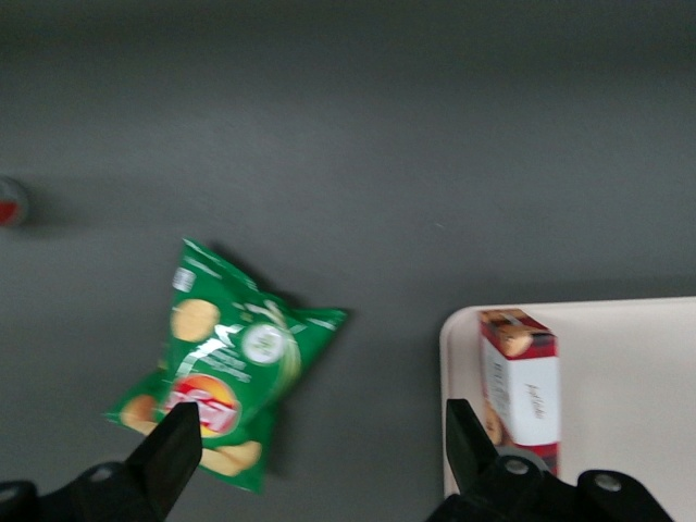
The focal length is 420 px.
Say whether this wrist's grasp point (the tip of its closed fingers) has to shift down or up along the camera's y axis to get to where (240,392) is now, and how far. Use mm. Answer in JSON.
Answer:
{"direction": "down", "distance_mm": 52}

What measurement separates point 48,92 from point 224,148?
0.172 meters

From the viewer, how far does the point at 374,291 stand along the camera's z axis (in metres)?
0.398

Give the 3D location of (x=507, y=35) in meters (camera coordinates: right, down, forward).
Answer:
(0.135, -0.200, 0.363)

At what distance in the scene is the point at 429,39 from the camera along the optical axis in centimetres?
36.6

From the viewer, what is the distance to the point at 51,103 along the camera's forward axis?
15.35 inches

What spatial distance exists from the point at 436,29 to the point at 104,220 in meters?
0.351

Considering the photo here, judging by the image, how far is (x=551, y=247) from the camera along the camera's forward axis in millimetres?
384

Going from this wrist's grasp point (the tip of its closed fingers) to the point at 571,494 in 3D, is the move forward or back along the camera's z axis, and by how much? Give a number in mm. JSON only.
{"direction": "back", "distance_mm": 65}

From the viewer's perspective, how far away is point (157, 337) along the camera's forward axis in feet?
1.334

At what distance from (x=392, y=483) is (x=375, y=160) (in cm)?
31.5

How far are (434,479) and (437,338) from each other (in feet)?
0.464

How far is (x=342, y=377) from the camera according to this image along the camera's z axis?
408 millimetres

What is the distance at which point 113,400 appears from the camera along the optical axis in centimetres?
41.6

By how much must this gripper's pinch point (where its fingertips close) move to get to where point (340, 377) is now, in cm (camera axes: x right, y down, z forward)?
(0.2, 5.5, 24.4)

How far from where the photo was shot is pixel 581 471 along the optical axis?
391mm

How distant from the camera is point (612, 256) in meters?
0.382

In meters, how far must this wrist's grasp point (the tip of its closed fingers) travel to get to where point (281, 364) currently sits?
0.195

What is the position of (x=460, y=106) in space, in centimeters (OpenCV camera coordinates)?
(9.7, -14.2, 37.2)

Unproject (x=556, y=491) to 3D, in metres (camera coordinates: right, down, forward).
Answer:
(0.049, 0.054, 0.100)

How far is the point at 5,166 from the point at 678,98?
61.6 centimetres

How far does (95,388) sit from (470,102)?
44.8cm
